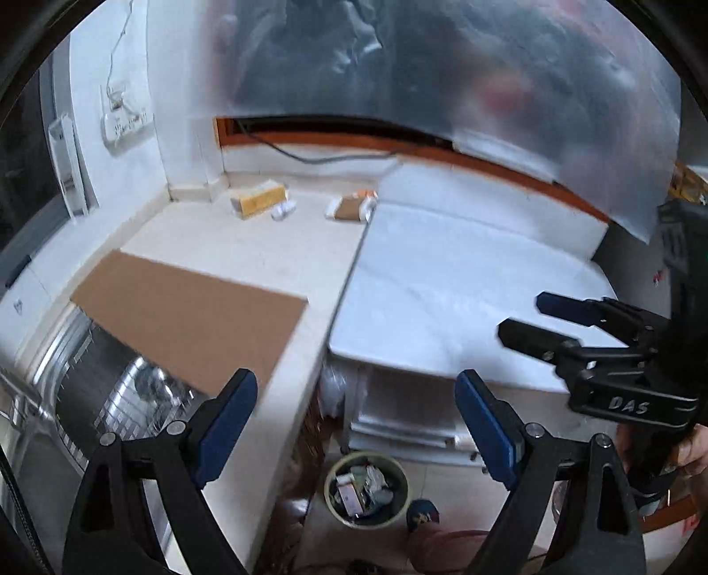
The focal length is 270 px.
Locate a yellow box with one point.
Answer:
(259, 201)

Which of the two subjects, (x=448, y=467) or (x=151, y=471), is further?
(x=448, y=467)

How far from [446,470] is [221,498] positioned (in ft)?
3.19

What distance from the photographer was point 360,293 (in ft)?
1.32

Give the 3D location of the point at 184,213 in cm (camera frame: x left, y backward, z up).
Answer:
(42.2, -56.6, 21.7)

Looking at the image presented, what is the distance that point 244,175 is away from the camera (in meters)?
0.63

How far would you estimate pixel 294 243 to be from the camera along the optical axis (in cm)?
47.9

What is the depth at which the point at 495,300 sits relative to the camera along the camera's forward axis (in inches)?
16.18

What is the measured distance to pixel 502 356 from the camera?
0.34 m

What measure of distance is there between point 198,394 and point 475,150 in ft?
2.00

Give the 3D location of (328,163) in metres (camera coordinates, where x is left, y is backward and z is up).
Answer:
(0.058, -0.571, 0.313)

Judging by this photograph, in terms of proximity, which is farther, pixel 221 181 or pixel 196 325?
pixel 221 181

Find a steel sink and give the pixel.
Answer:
[111,385]

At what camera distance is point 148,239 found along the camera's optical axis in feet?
1.61

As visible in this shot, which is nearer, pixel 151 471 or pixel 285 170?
pixel 151 471

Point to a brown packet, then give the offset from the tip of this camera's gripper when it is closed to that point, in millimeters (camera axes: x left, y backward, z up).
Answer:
(350,208), offset (6, -392, 216)

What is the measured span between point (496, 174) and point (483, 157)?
57 mm

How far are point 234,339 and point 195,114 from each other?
1.613 feet

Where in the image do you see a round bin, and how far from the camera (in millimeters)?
(330, 484), 665 millimeters

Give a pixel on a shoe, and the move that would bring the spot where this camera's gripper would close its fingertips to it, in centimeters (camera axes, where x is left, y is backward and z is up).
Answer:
[423, 513], offset (-23.7, -56.1, -68.8)

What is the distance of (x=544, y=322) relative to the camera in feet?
1.26

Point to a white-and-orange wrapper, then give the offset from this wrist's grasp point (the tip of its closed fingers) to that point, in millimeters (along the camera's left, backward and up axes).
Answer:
[370, 199], offset (-34, -386, 233)

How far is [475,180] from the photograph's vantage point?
1.685 ft
